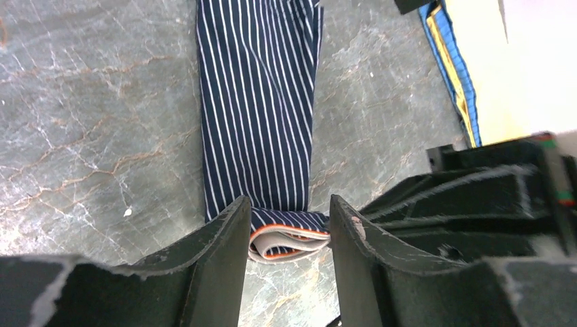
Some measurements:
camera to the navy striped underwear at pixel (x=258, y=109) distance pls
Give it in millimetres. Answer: 229
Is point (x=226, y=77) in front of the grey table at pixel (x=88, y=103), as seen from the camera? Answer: no
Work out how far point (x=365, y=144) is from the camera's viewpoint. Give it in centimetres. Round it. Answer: 31
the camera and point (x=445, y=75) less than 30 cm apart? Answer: no
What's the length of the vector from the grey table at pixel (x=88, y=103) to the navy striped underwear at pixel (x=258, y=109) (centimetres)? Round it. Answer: 11
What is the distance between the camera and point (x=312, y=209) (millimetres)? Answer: 266
